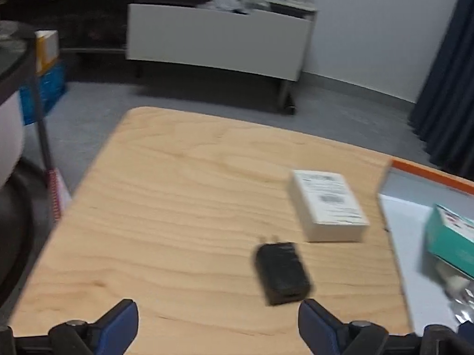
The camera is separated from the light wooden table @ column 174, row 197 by 33.1 cm.
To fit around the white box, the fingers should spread 6.6 cm.
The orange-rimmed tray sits 35.7 cm from the camera.
